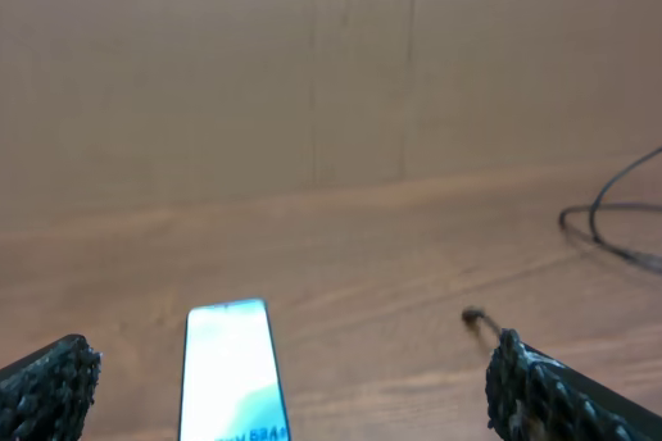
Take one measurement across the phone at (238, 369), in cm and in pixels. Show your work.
Physical span ≈ 7.4 cm
Edge pixels: (184, 369), (276, 369)
Apparent span = 276 - 184 = 92 px
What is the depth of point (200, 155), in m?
0.60
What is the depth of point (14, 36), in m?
0.50
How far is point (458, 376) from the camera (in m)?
0.33
